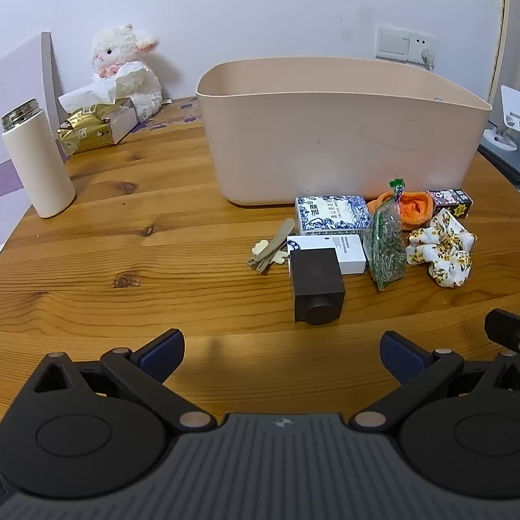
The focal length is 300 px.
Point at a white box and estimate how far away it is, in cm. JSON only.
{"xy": [350, 255], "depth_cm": 22.4}
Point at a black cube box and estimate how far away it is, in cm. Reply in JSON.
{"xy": [315, 271], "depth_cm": 19.4}
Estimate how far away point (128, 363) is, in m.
0.084
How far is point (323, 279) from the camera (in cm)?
19.0
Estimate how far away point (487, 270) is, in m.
0.229
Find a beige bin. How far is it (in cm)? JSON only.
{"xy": [293, 127], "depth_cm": 21.6}
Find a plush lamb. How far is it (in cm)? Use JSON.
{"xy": [119, 49], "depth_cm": 40.6}
